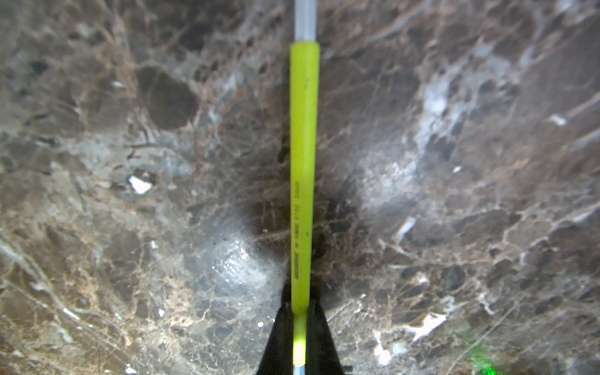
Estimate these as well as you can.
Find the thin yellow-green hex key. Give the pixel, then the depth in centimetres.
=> column 303, row 162, 6.0 cm
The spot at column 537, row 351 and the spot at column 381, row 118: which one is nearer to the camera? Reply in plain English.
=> The spot at column 381, row 118, I think.
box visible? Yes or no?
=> no
